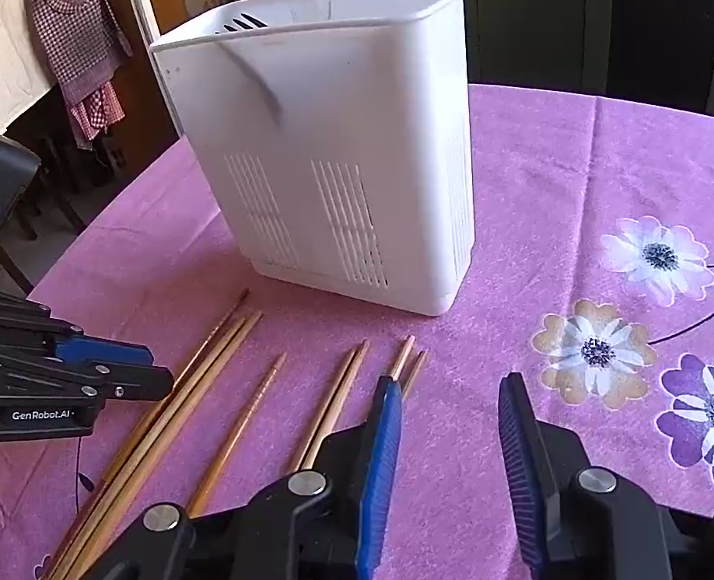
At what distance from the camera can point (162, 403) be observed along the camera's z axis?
0.828 ft

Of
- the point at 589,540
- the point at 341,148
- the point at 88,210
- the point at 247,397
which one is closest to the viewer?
the point at 589,540

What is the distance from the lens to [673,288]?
0.741 feet

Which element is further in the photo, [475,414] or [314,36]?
[475,414]

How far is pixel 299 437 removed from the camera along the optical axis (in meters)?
0.222

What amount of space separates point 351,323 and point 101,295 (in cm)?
21.1

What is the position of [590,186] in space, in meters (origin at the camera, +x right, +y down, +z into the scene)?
(0.160, -0.072, 0.298)

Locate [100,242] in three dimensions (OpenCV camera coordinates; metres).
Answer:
(-0.234, -0.041, 0.389)

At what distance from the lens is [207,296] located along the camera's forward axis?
30.5 cm

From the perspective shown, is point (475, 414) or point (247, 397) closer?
point (475, 414)

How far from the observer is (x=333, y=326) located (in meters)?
0.264

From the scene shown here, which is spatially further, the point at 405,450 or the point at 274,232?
the point at 274,232

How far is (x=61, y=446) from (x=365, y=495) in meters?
0.261

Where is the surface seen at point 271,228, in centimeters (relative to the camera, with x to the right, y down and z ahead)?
(-4.7, -3.2, 25.5)

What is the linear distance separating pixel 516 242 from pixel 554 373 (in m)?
0.095

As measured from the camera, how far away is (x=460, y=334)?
24.2cm

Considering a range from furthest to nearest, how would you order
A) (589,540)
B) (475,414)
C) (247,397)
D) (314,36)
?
(247,397) → (475,414) → (314,36) → (589,540)

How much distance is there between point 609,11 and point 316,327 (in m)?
1.507

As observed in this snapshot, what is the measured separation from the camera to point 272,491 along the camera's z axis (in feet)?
0.261

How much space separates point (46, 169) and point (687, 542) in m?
2.217

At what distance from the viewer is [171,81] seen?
20.3 centimetres

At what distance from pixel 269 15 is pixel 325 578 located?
243 mm

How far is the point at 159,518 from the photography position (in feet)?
0.234
